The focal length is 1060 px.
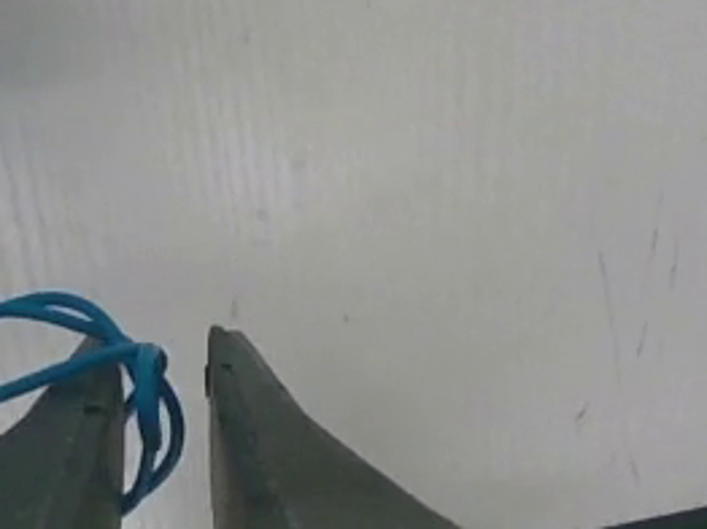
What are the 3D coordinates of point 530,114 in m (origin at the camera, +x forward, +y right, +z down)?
(0.248, 0.039, -0.034)

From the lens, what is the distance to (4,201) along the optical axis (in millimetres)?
215

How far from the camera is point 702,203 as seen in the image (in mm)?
275

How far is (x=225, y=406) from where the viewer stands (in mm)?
112

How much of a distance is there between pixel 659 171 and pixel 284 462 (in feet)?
0.63

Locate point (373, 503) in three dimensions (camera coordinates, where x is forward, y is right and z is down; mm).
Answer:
(88, 1, 19)

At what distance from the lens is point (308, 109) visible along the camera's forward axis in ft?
0.75

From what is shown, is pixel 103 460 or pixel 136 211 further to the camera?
pixel 136 211

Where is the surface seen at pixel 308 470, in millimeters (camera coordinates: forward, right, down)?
(95, -4, 18)

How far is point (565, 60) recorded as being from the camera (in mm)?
246

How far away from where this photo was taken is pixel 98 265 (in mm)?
229

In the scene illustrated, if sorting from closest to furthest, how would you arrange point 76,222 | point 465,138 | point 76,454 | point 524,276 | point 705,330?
1. point 76,454
2. point 76,222
3. point 465,138
4. point 524,276
5. point 705,330

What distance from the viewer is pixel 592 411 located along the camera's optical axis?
0.29 metres

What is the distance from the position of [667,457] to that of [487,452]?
0.06 metres

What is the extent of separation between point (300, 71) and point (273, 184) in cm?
2.6

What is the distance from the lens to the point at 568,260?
269 mm

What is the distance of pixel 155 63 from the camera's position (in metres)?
0.21

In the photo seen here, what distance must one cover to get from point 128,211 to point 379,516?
6.01 inches

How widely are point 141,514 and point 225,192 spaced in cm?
8.7

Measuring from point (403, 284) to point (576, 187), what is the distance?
0.154 ft

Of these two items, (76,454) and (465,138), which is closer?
(76,454)

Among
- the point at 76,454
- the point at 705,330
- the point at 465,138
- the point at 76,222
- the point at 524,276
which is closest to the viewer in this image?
the point at 76,454

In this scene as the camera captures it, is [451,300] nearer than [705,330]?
Yes
